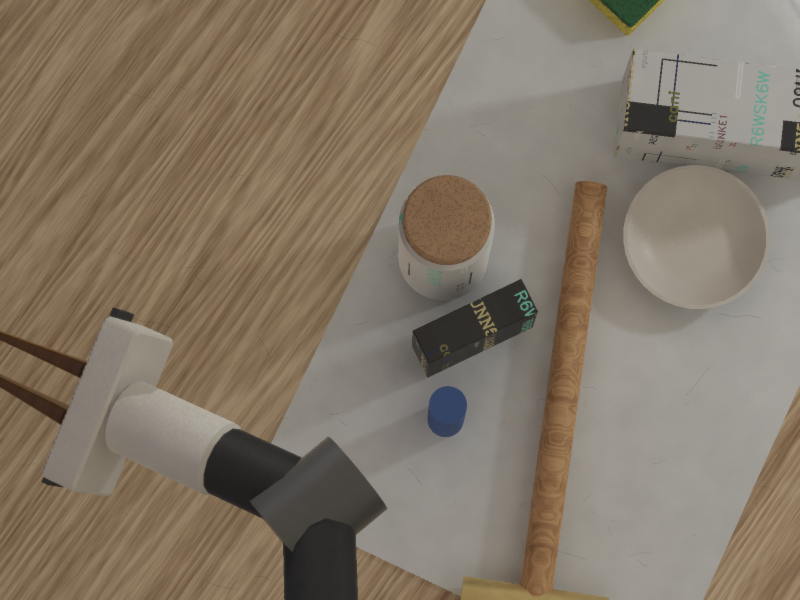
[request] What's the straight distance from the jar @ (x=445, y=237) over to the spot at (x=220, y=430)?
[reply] 1.1ft
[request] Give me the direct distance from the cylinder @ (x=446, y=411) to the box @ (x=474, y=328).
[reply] 0.2ft
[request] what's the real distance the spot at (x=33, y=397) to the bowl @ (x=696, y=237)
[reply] 1.9ft
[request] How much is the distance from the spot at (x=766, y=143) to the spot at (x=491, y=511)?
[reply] 1.1ft
